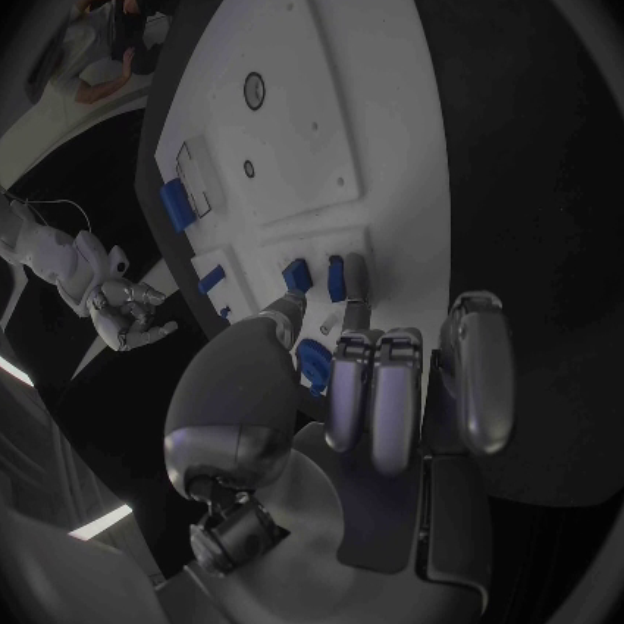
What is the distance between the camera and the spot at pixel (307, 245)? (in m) 0.150 meters
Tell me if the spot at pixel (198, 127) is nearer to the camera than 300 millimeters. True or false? true
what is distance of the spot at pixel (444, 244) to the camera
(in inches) 3.8 inches
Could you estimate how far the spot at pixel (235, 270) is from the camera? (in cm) 24.8 centimeters
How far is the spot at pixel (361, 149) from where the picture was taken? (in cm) 9.7 centimeters
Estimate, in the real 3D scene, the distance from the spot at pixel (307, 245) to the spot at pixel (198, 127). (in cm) 16.6 centimeters
